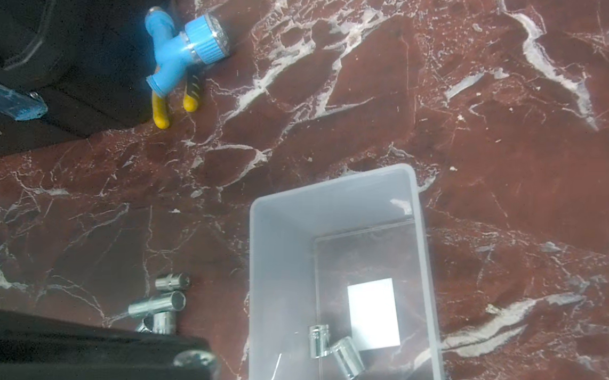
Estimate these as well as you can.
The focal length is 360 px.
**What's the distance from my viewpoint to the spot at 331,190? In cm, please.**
22.9cm, roughly.

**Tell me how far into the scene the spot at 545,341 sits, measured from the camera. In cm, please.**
The depth is 19.5cm.

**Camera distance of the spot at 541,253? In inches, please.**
8.4in or so.

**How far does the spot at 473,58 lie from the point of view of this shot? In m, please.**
Approximately 0.285m.

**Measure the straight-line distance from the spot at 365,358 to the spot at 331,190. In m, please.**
Approximately 0.116m.

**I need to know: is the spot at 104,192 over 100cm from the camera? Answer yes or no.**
No.

